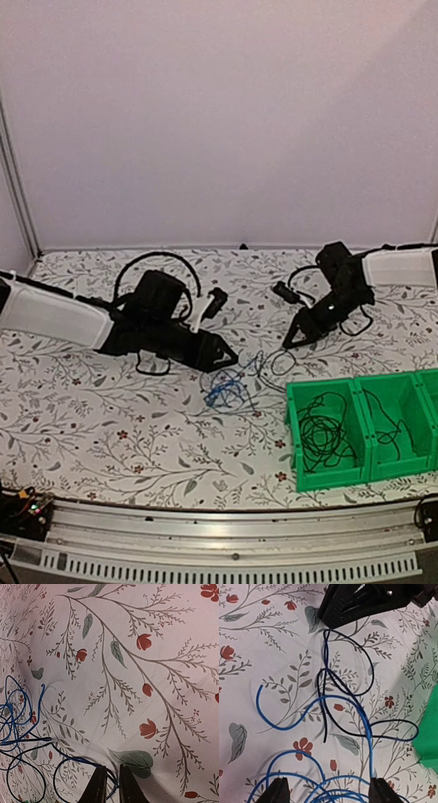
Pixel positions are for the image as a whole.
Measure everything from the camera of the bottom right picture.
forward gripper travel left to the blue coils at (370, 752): 2.9 inches
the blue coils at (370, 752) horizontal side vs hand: right
